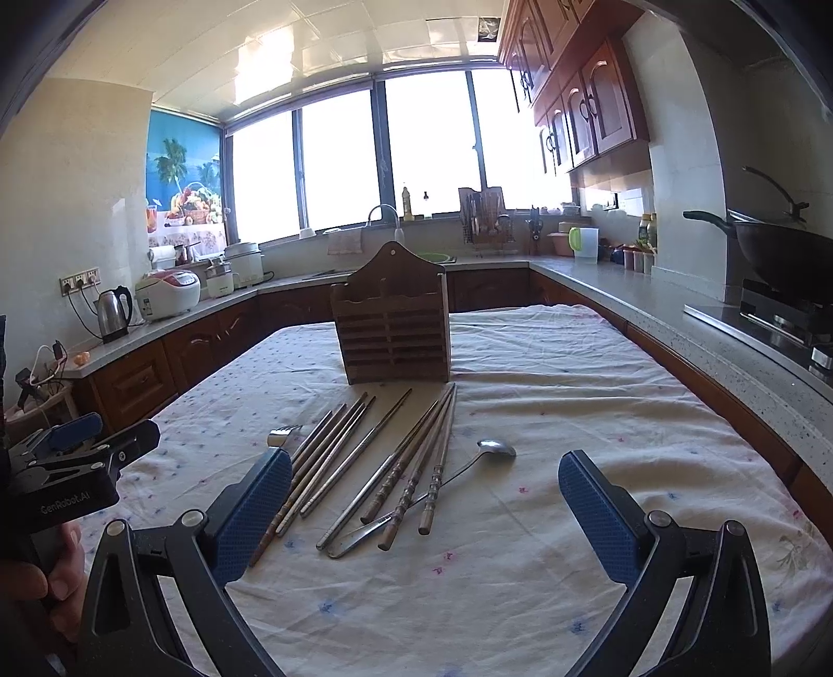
the wooden slatted utensil holder at [391, 306] est. width (millimetres): 148
nearer of the wooden slatted utensil holder at [391, 306] and the spoon at [490, 447]: spoon
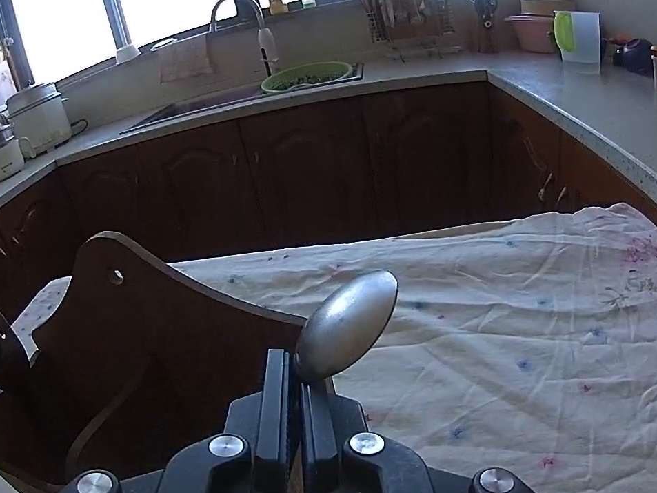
the spoon est. width (millimetres): 17
nearer of the spoon and the rice cooker at [35, 109]: spoon
